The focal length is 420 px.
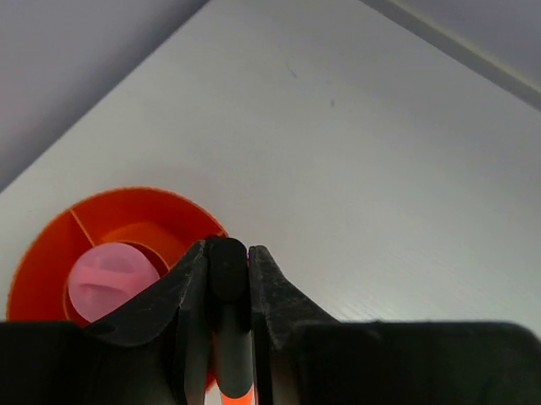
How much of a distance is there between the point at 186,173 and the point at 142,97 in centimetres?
9.6

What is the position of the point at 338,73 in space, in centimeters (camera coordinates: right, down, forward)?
(7.1, -13.6, 44.3)

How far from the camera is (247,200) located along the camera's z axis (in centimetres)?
38.0

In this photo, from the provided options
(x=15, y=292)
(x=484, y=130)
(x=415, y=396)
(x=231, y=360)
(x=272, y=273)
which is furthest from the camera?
(x=484, y=130)

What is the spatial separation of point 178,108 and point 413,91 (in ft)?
0.807

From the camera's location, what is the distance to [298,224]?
377 millimetres

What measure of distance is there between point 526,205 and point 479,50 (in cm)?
19.8

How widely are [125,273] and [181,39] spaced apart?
0.319 meters

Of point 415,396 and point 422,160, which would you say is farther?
point 422,160

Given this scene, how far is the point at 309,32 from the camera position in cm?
46.0

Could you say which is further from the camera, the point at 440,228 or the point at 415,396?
the point at 440,228

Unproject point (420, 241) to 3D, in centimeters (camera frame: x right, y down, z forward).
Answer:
(13.6, 3.6, 38.4)

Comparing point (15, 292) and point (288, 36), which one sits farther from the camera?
point (288, 36)

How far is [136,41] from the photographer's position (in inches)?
16.88

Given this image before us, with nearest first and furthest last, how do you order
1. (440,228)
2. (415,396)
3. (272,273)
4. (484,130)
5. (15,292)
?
1. (415,396)
2. (272,273)
3. (15,292)
4. (440,228)
5. (484,130)

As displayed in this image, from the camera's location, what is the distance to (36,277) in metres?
0.256

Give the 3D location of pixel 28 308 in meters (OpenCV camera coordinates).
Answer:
(-0.152, 0.066, 0.248)

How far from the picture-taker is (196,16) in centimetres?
45.1

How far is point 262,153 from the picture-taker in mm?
399

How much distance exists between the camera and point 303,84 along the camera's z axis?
43.3 centimetres

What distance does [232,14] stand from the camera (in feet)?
1.502

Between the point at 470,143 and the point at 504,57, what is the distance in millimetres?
132

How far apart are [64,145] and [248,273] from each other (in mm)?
332
